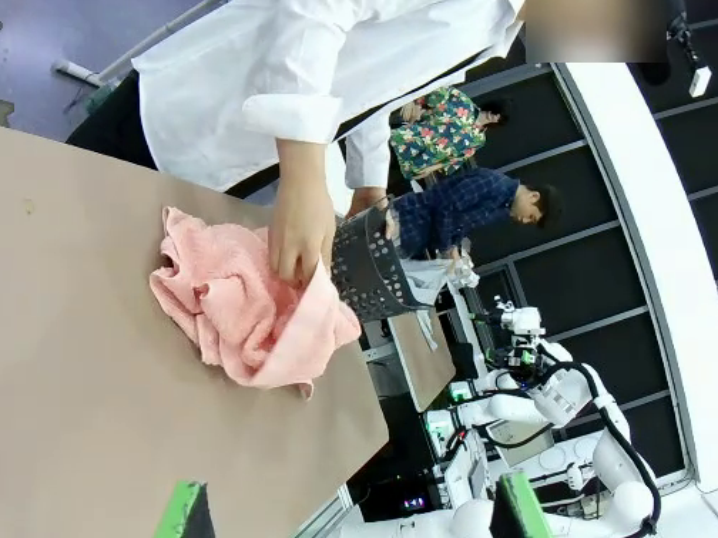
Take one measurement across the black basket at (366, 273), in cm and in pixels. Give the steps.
Actual size ≈ 21.4 cm
Edges: (349, 219), (390, 316)
Apparent size = √((390 − 349)² + (316 − 219)²) = 105 px
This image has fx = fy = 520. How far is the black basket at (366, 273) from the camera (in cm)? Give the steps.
Depth = focal length × actual size ÷ apparent size = 520 × 21.4 ÷ 105 = 106.0 cm
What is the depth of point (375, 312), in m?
1.055
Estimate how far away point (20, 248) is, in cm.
44.8
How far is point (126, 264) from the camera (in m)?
0.602
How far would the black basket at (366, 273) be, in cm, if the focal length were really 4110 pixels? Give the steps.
Depth = focal length × actual size ÷ apparent size = 4110 × 21.4 ÷ 105 = 837.7 cm
